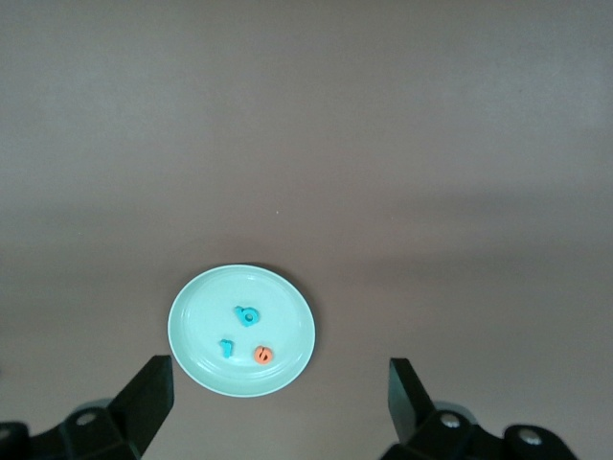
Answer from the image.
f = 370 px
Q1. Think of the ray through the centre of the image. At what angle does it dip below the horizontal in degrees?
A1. 76

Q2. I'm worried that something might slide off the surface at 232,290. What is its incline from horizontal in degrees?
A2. 3

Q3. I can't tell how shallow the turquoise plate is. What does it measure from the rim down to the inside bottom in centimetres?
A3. 2.1

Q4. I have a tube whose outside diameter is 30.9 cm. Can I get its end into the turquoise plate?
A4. No

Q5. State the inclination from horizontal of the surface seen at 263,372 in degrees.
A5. 24

